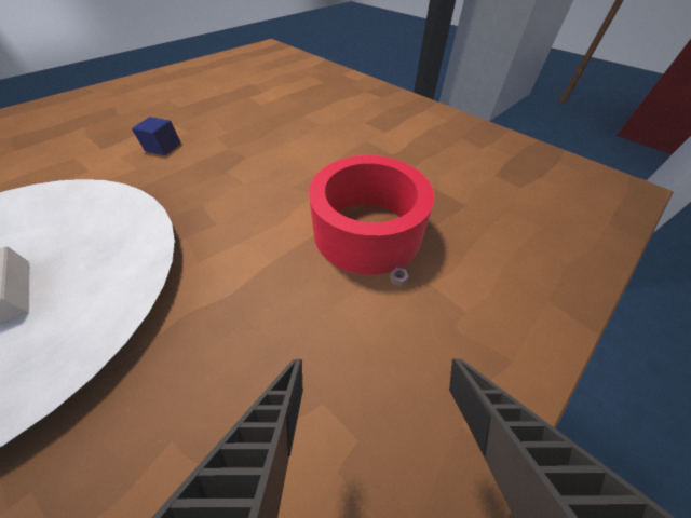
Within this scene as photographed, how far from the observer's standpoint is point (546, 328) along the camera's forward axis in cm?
21.3

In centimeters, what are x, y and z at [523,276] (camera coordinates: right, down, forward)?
(14.8, 1.5, 24.2)

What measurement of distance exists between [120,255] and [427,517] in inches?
11.32

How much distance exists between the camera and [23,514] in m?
0.15

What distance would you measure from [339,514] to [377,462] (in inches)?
1.19

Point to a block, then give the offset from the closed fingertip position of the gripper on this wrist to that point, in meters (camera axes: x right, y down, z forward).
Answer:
(157, 135), offset (-0.231, -0.192, 0.212)

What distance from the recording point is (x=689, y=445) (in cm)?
95.8

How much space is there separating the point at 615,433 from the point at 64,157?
1.57 metres

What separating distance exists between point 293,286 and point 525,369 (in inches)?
6.94

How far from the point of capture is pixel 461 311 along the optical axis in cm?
22.2

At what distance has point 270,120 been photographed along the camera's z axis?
40.9 cm

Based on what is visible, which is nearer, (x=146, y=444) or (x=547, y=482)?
(x=547, y=482)

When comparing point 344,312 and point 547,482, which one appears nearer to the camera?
point 547,482

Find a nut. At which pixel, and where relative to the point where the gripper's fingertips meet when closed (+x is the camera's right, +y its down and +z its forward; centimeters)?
(401, 273), offset (3.3, -3.7, 11.8)

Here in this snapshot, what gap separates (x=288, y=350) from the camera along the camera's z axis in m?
0.20

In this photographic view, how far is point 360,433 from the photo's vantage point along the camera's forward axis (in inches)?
6.75

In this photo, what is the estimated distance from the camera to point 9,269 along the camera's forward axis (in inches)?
8.60

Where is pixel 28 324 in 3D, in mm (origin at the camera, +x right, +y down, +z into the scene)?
(-230, 47, 210)

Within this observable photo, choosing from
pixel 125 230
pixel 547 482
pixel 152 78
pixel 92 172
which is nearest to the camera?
pixel 547 482
